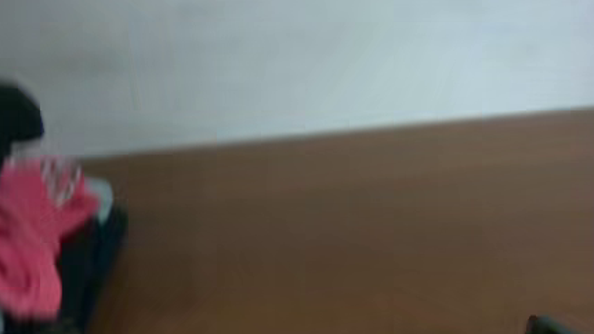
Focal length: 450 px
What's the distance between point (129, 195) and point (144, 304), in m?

0.186 m

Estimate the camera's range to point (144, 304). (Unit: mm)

349 mm

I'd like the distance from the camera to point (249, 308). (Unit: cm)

34.0 cm

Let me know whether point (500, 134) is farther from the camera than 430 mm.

yes

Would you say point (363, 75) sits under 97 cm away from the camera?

yes

